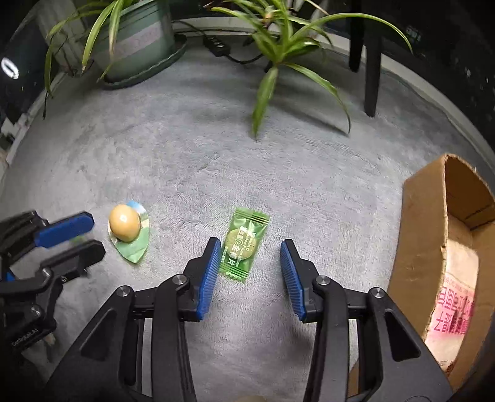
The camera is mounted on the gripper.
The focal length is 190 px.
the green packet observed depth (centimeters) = 12.9
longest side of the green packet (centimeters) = 4.9
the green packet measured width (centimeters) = 2.2
